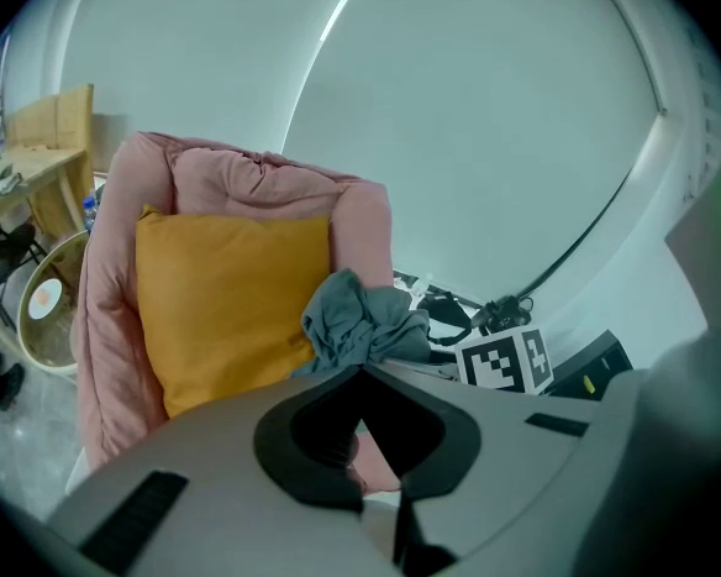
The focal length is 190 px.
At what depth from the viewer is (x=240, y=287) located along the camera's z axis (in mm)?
259

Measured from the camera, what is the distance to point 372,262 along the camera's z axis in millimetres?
432

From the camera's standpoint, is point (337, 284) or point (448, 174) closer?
point (337, 284)

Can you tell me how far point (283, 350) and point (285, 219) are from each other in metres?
0.252

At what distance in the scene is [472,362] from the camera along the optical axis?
0.535 feet

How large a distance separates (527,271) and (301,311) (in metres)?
1.414

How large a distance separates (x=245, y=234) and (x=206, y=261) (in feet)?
0.256

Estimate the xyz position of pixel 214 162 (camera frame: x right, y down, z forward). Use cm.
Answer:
(-29.0, -24.7, 26.2)

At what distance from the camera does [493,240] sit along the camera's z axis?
2.738ft

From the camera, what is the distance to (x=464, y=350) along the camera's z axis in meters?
0.173

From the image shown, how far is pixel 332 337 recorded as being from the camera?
1.023 ft

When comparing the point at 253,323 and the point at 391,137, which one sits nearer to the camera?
the point at 253,323

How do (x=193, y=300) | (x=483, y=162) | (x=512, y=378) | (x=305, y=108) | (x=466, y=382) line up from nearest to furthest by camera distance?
(x=512, y=378) → (x=466, y=382) → (x=193, y=300) → (x=305, y=108) → (x=483, y=162)

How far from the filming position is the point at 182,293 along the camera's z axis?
8.26 inches

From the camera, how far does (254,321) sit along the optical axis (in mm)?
268

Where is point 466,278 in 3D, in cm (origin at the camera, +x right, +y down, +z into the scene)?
(63.4, -5.5, 103.5)

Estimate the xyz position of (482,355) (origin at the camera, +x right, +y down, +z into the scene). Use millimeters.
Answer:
(118, 66, 160)

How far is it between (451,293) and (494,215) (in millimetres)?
496

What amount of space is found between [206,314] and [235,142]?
651 millimetres

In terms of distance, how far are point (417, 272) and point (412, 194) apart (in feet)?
1.420

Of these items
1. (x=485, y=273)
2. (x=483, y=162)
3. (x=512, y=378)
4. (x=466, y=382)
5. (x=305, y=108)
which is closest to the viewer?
(x=512, y=378)

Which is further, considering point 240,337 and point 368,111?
point 368,111

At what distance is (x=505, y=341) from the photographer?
0.149m
